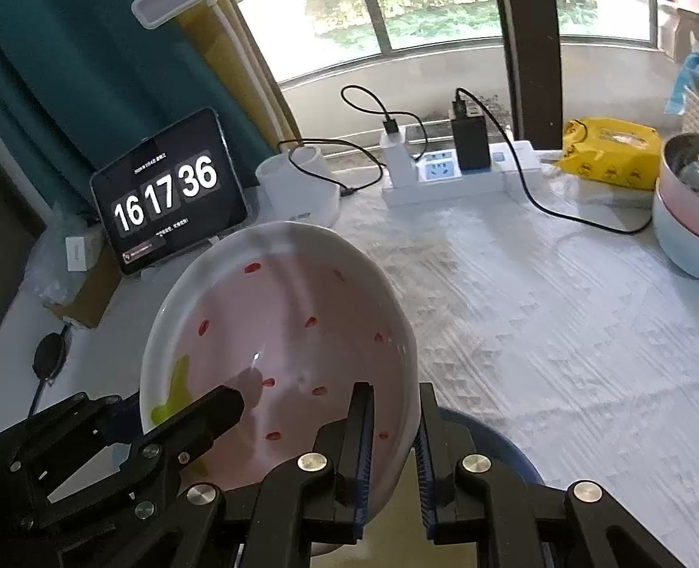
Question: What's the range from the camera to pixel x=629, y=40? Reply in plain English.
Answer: The scene depth at pixel x=629, y=40 is 117.7 centimetres.

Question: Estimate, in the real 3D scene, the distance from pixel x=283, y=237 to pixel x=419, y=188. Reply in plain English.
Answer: The distance from pixel x=283, y=237 to pixel x=419, y=188 is 29.1 centimetres.

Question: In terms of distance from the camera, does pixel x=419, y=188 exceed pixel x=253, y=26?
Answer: no

